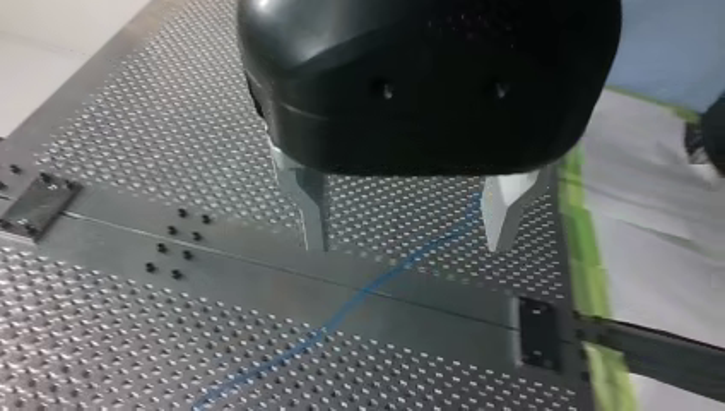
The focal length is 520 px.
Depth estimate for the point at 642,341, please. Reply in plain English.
In this image, the depth of the point at 642,341 is roughly 27.2 inches.
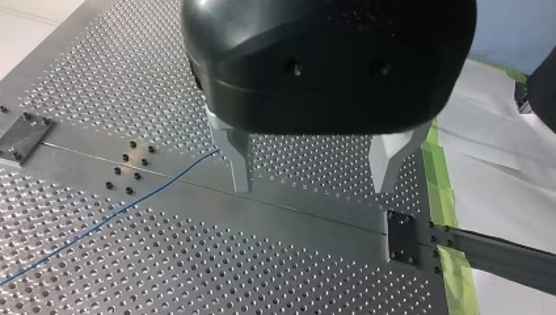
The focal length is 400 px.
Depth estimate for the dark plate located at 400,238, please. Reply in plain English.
In this image, the depth of the dark plate located at 400,238 is roughly 26.1 inches.
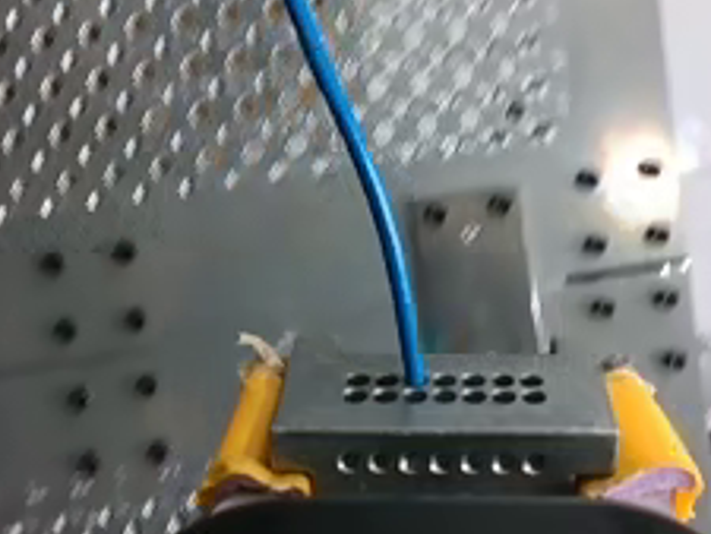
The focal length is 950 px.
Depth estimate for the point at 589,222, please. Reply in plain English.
In this image, the depth of the point at 589,222 is roughly 16.9 inches.
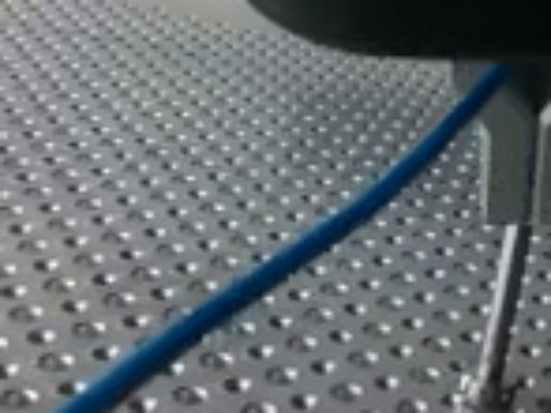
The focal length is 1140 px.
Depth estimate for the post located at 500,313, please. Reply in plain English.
In this image, the depth of the post located at 500,313 is roughly 13.0 inches.
